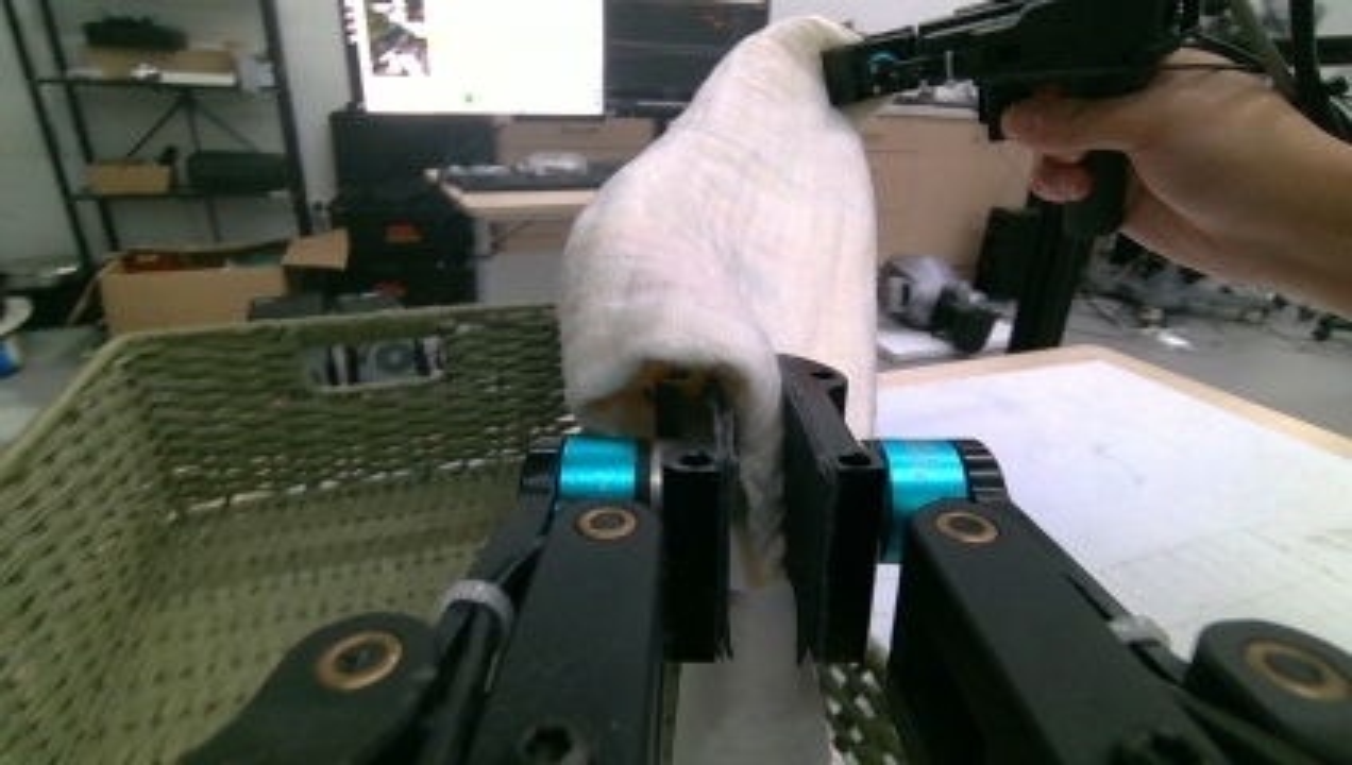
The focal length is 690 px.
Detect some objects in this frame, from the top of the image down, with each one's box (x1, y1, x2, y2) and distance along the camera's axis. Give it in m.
1. monitor: [341, 0, 606, 118]; 1.718 m
2. black metal shelf: [3, 0, 312, 277]; 2.454 m
3. cardboard box: [83, 48, 239, 86]; 2.443 m
4. black case: [328, 108, 497, 191]; 2.803 m
5. black case: [185, 150, 290, 194]; 2.569 m
6. cardboard box: [89, 159, 172, 194]; 2.464 m
7. cardboard box: [96, 230, 348, 335]; 2.213 m
8. green woven basket: [0, 306, 899, 765]; 0.412 m

